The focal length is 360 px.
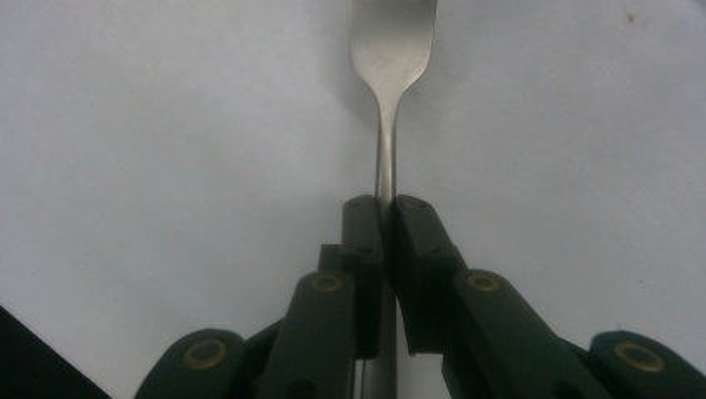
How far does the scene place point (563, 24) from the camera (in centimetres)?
11.9

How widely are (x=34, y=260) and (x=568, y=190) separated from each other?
19.2 centimetres

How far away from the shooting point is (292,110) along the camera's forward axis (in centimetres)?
12.4

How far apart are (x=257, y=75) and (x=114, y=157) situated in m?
0.06

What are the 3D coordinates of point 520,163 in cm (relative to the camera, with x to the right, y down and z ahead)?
(5.7, -1.2, 12.4)

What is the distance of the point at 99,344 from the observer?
0.13 meters

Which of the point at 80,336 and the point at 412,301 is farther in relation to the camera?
the point at 80,336

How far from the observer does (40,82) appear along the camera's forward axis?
12.5 centimetres

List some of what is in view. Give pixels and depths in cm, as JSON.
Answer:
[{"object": "fork", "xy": [387, 50], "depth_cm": 8.4}]

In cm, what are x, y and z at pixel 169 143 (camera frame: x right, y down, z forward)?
(-6.4, -2.0, 12.6)

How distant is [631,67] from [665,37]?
1.4 centimetres

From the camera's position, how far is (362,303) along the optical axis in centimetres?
7.1

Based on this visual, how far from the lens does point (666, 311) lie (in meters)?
0.13

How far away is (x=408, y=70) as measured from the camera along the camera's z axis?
0.276ft

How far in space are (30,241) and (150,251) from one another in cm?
4.4

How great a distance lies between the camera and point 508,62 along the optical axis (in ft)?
0.40

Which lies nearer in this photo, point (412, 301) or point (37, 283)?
point (412, 301)

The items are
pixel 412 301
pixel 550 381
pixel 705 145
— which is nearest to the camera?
pixel 550 381
